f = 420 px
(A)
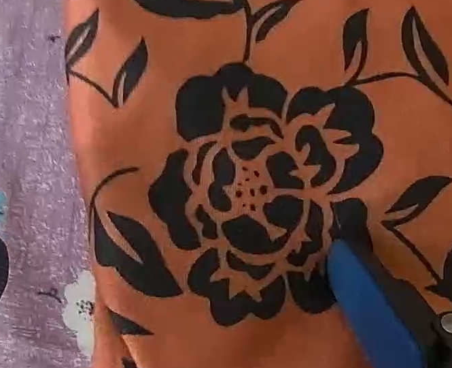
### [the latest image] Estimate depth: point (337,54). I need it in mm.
123 mm

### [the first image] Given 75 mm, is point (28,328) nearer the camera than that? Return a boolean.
false

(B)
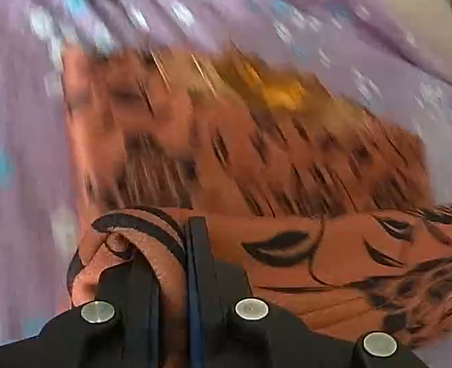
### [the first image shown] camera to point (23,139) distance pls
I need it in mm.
152 mm

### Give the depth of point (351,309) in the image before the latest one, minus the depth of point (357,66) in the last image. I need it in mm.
-491 mm

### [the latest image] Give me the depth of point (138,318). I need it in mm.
82 mm

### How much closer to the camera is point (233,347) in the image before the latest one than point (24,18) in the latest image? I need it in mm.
205 mm

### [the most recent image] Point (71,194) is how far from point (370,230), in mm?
193 mm

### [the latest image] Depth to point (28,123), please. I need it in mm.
272 mm

